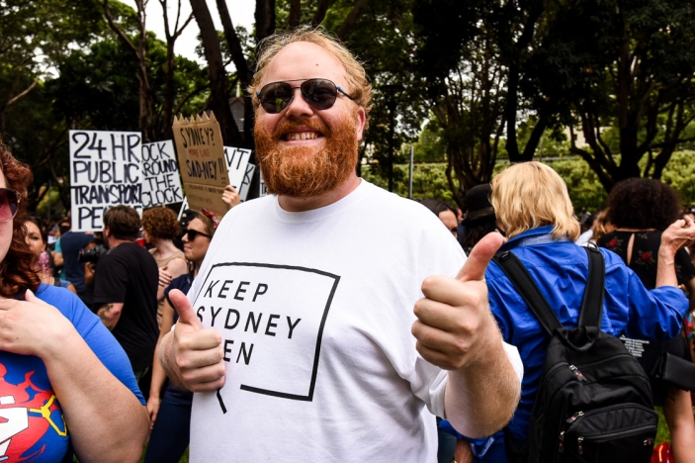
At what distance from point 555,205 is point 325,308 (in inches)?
51.9

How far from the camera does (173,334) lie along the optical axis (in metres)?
1.79

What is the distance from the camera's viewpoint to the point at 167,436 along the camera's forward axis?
3.15 meters

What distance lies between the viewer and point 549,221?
8.32ft

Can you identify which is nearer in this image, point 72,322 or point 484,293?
point 484,293

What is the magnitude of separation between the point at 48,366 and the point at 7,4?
430 inches

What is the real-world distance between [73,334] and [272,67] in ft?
3.18

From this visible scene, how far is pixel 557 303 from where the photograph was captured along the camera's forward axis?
2352mm

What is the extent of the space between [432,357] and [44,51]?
22.8 metres

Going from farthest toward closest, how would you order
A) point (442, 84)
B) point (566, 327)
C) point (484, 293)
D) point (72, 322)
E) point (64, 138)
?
1. point (64, 138)
2. point (442, 84)
3. point (566, 327)
4. point (72, 322)
5. point (484, 293)

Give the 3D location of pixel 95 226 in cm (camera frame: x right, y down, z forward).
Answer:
(-252, -5, 621)

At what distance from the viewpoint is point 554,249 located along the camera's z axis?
2.49 m

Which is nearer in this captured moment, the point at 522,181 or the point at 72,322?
the point at 72,322

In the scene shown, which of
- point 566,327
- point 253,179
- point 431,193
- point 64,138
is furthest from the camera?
point 431,193

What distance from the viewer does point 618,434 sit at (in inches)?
81.0

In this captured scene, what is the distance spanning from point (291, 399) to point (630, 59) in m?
16.3

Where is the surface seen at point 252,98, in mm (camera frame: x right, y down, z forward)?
(-329, -461, 2153)

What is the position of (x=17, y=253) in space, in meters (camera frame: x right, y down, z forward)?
(-0.99, 0.07, 1.85)

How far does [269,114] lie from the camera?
1900 mm

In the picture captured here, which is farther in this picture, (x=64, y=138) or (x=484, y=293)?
(x=64, y=138)

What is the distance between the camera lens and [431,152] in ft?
91.5

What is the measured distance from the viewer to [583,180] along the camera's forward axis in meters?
36.4

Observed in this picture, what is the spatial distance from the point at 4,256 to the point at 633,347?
97.2 inches
